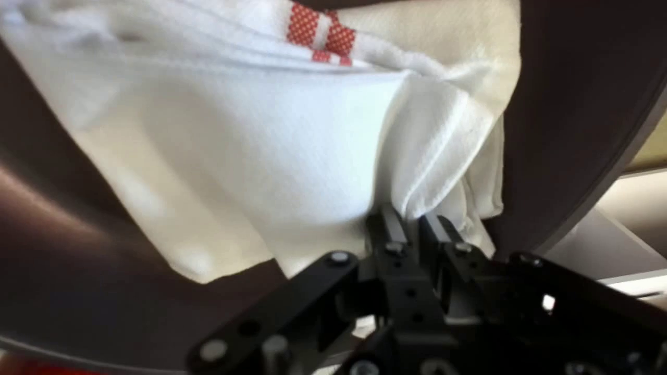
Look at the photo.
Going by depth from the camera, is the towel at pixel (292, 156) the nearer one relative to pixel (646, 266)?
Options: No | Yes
Yes
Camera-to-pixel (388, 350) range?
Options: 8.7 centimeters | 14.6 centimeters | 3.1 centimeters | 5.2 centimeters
8.7 centimeters
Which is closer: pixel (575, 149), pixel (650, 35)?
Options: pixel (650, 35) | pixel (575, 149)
pixel (650, 35)
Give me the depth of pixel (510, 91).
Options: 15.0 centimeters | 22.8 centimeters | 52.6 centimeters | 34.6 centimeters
15.0 centimeters
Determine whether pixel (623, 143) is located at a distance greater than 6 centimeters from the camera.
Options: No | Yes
Yes
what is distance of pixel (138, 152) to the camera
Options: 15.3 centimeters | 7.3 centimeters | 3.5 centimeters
15.3 centimeters
